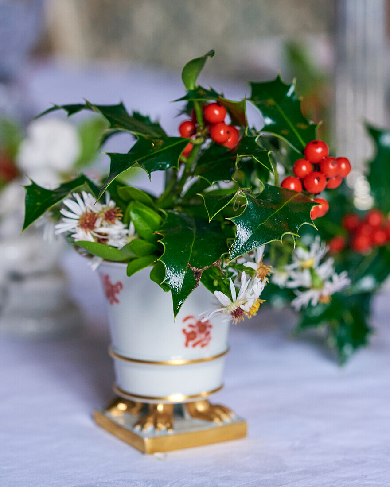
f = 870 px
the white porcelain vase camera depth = 0.335 m
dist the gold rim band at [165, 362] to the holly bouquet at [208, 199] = 0.070 m
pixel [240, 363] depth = 0.439 m
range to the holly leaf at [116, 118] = 0.329 m
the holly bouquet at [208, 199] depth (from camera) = 0.308 m
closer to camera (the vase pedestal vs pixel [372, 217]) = The vase pedestal
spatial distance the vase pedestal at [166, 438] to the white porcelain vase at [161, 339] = 0.038 m
